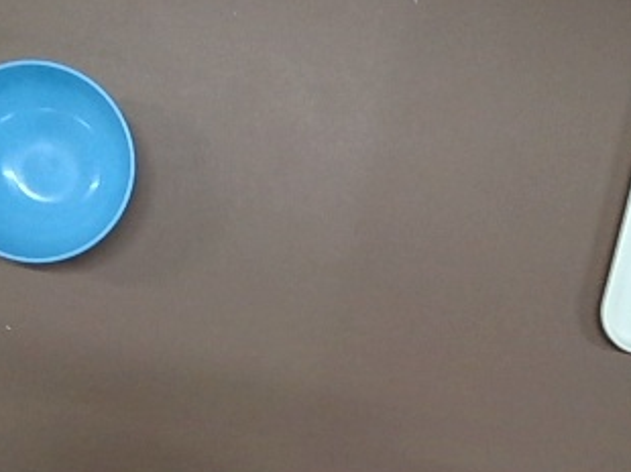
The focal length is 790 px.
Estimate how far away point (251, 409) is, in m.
0.607
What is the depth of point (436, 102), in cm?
58.5
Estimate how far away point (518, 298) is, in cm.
60.7
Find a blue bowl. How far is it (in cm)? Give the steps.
Pixel: (35, 161)
Opposite edges: (34, 60), (34, 263)
Apparent size = 263 - 60 = 203 px
Physical size ~ 13.7 cm
Depth = focal length * physical size / apparent size = 790 * 13.7 / 203 = 53.3 cm
